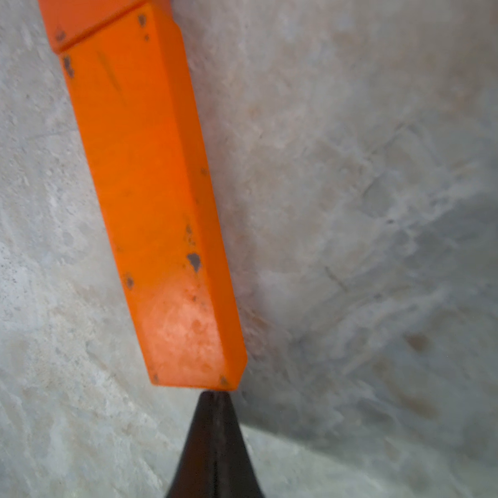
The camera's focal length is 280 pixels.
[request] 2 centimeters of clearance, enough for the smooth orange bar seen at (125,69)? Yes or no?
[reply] no
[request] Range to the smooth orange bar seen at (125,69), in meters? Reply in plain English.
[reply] The estimated depth of the smooth orange bar seen at (125,69) from the camera is 0.064 meters.
